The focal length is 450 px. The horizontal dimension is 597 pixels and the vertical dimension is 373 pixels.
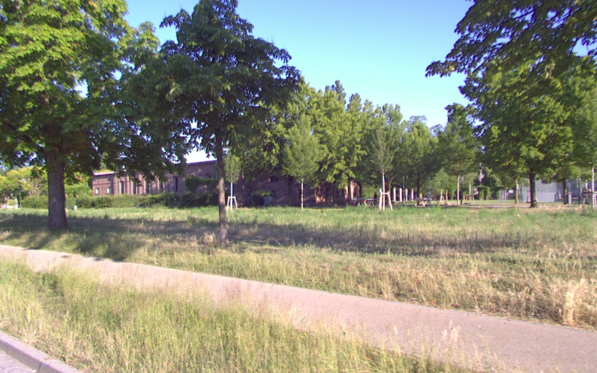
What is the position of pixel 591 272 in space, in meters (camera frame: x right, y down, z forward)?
(3.45, 0.99, 5.47)

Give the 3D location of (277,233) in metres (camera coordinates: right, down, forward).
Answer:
(-0.60, 1.29, 12.58)

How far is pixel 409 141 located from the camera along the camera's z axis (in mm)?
43493

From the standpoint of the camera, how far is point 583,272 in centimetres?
570

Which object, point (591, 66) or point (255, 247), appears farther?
point (591, 66)

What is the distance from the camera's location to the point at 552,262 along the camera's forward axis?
6448 mm

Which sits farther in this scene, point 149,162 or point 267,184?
point 267,184

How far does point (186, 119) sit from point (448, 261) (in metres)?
7.47

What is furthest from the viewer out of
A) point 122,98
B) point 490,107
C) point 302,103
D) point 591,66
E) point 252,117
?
point 302,103

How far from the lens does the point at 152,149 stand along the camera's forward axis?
1709cm

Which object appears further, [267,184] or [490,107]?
[267,184]

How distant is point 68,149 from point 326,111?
23.9 metres

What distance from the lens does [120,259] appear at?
362 inches

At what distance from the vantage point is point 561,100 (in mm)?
25736

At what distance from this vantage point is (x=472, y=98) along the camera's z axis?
32379 millimetres

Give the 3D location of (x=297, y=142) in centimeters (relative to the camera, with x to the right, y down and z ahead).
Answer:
(-12, -327, 3430)

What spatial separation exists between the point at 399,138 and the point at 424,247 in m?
34.6

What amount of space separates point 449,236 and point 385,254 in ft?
12.0

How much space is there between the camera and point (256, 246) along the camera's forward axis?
9.22 m

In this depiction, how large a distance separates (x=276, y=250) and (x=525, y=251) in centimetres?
422

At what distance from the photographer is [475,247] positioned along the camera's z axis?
840 cm

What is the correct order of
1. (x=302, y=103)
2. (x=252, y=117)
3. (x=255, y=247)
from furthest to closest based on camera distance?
(x=302, y=103) → (x=252, y=117) → (x=255, y=247)

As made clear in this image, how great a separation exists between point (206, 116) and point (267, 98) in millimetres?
2037
